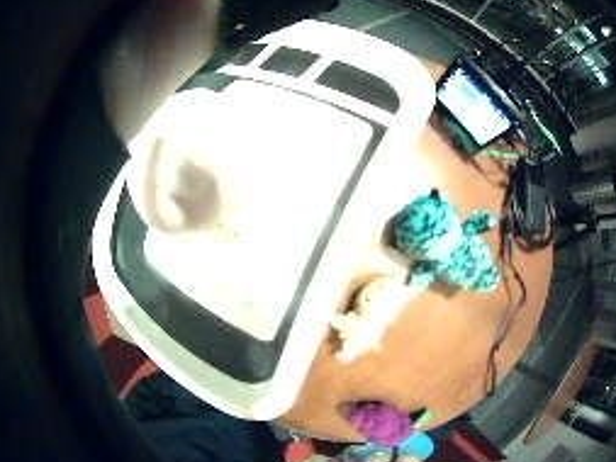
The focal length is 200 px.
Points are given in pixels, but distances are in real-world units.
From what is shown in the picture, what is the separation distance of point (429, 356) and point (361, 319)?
0.475 feet

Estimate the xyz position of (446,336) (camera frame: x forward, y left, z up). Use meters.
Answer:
(0.215, -0.192, -0.162)

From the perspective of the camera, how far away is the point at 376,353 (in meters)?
0.23

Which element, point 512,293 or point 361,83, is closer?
point 361,83

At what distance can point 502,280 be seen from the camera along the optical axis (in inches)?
7.96

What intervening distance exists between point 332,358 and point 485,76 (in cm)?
41.4

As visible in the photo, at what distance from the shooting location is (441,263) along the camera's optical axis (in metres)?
0.19

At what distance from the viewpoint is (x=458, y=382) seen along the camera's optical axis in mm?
201

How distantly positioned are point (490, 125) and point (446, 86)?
3.08 inches

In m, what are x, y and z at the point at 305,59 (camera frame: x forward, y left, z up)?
(0.131, 0.013, 0.146)

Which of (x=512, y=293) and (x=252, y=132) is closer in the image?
(x=252, y=132)

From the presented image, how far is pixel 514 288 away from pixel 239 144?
42.9cm

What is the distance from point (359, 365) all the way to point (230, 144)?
0.30 m

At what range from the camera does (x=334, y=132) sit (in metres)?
0.13

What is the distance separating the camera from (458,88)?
15.3 cm

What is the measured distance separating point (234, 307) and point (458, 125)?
1.127 feet

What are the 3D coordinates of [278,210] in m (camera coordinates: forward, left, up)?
(0.137, 0.020, 0.014)

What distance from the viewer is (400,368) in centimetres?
22.2

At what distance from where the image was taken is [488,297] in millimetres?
206

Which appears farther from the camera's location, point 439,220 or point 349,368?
point 349,368

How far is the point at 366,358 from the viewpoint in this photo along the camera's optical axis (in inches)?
9.15
